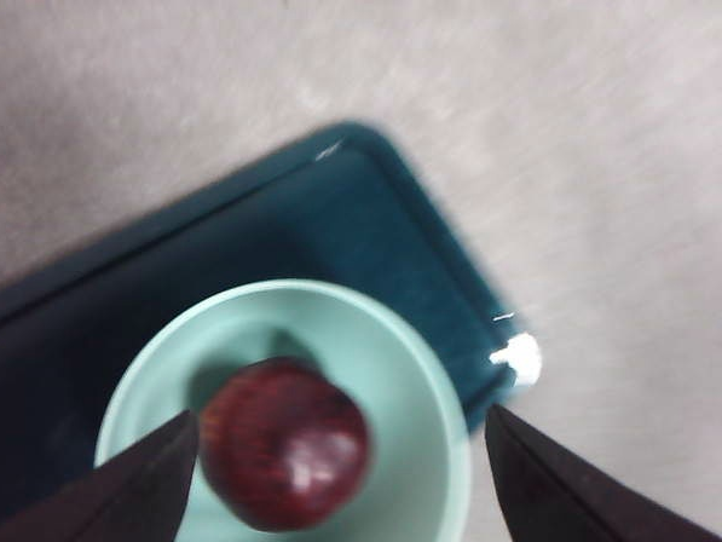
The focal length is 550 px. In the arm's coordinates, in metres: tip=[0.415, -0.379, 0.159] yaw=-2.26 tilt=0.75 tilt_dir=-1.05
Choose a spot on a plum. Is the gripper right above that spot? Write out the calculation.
Plum: at (284, 442)
Where the gripper would land: (290, 442)
Gap right in the picture ~ -0.002 m
Gap up in the picture ~ 0.001 m
Picture right, in the arm's axes = (cos(yaw), sin(yaw)) = (cos(-2.26), sin(-2.26)) = (-0.636, -0.772)
Picture up, in the arm's axes = (-sin(yaw), cos(yaw)) = (0.772, -0.636)
Move = gap right * picture right + gap up * picture up = -0.002 * (-0.636, -0.772) + 0.001 * (0.772, -0.636) = (0.002, 0.001) m
New position = tip + move = (0.415, -0.379) + (0.002, 0.001) = (0.417, -0.378) m
Length of the move = sqrt(0.002**2 + 0.001**2) = 0.002 m
Lined up (within 0.02 m)? 0.002 < 0.02, so yes
